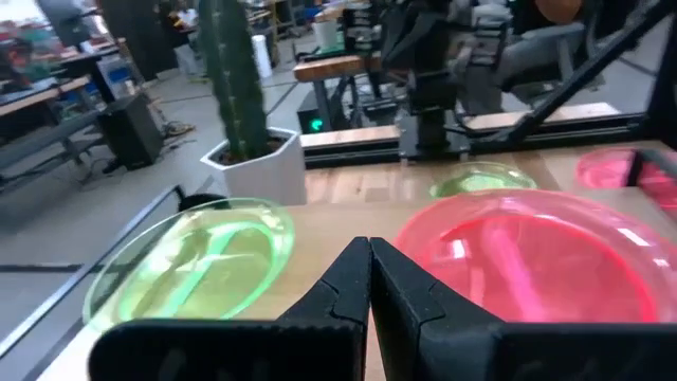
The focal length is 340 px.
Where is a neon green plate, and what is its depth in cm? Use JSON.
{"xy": [203, 262], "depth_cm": 29.0}
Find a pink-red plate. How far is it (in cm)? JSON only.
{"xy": [548, 258], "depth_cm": 22.9}
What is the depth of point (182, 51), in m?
5.367
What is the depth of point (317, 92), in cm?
186.5
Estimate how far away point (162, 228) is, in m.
0.319
